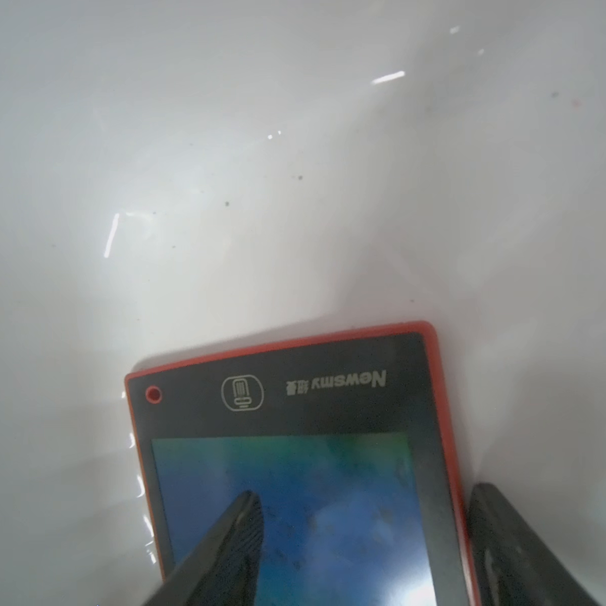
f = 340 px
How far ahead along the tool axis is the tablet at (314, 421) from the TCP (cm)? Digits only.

1.5

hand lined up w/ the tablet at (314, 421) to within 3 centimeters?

Yes

